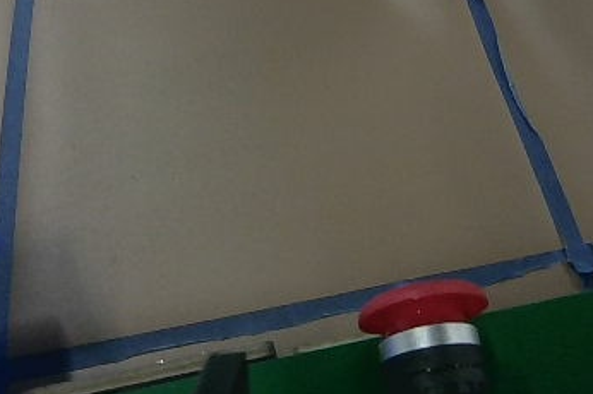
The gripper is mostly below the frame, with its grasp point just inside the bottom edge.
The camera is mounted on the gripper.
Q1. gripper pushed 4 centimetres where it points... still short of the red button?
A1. yes

